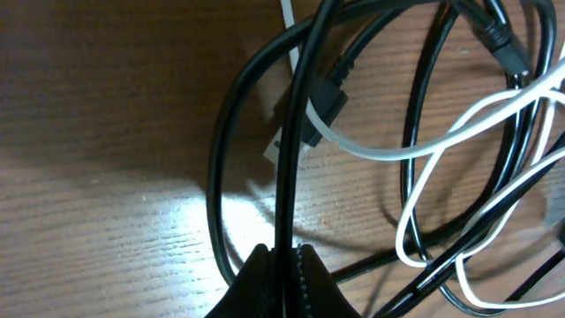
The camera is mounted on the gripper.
Judge whether point (342, 189) lies more than 0.06 m away from the camera. Yes or no? Yes.
Relative to the camera, is the black plug located at (327, 97) farther off than point (404, 193)? Yes or no? Don't guess: give 'n/a' if it isn't shown. No.
I want to know how far point (541, 87) is from the camera. 0.103 m.
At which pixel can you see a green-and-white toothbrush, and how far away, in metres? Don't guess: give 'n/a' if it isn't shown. n/a
